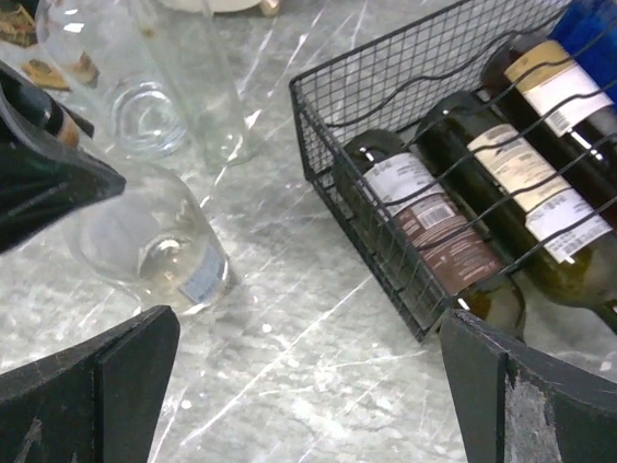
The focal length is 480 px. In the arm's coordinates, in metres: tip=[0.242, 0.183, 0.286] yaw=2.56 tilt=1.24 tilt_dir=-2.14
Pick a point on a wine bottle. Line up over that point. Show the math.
Wine bottle: at (578, 268)
Going straight down, the gripper lands at: (330, 400)
Error right in the image: about 0.194 m
Error up in the image: about 0.091 m
Image right, in the arm's axes = (cos(yaw), sin(yaw)) = (cos(2.56), sin(2.56)) = (-0.836, 0.549)
Image up, in the arm's axes = (-sin(yaw), cos(yaw)) = (-0.549, -0.836)
Move = error right * image right + error up * image up = 0.194 * (-0.836, 0.549) + 0.091 * (-0.549, -0.836) = (-0.212, 0.030) m
Goal = tip + move = (0.242, 0.183) + (-0.212, 0.030) = (0.030, 0.213) m
Distance to move = sqrt((-0.212)^2 + 0.030^2) = 0.214 m
Already lined up (within 0.02 m)? 0.214 >= 0.02, so no
